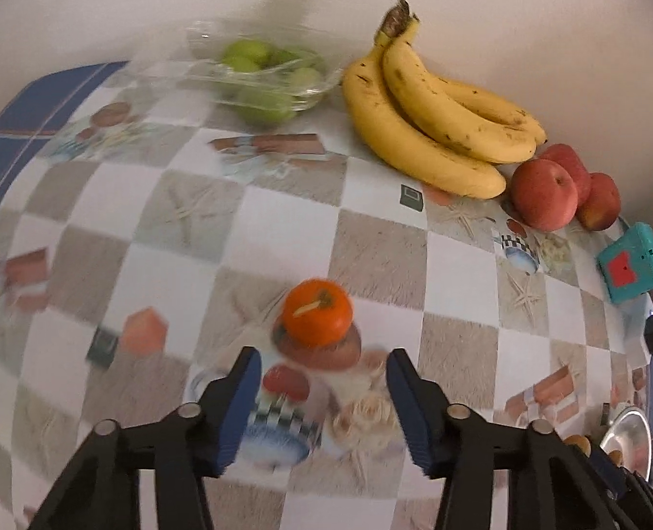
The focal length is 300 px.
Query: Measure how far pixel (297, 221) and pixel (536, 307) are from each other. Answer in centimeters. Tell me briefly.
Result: distance from pixel (297, 221) to pixel (536, 307) is roughly 21 cm
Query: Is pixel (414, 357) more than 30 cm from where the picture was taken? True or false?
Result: false
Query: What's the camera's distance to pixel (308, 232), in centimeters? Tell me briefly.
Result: Measured from the camera, pixel (308, 232) is 20 cm away.
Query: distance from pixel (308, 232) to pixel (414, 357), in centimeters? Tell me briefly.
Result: distance from pixel (308, 232) to pixel (414, 357) is roughly 11 cm
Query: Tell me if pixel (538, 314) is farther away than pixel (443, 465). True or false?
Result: true
